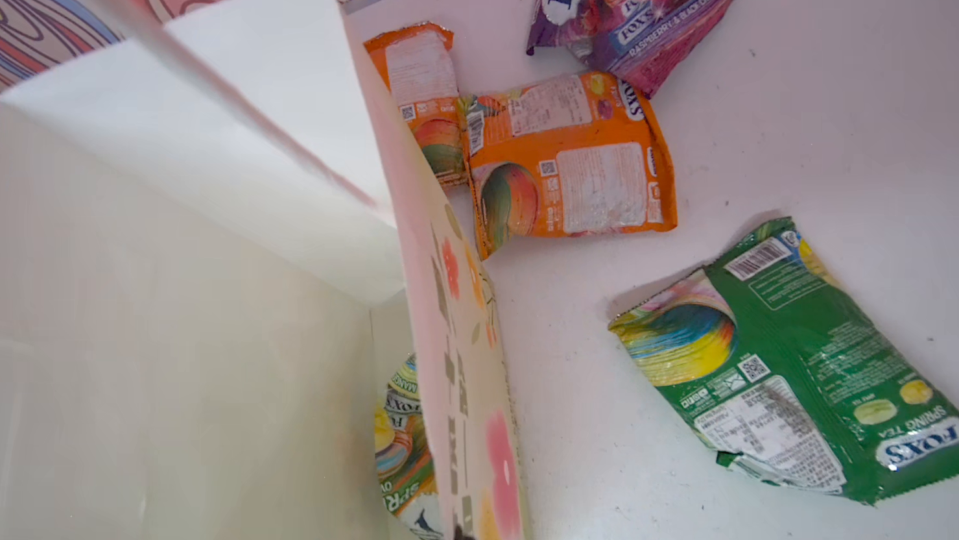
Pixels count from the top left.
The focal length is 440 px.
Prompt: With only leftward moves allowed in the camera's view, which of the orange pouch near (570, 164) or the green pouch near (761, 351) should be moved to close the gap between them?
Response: the green pouch

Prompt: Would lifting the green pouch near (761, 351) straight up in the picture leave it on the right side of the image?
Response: yes

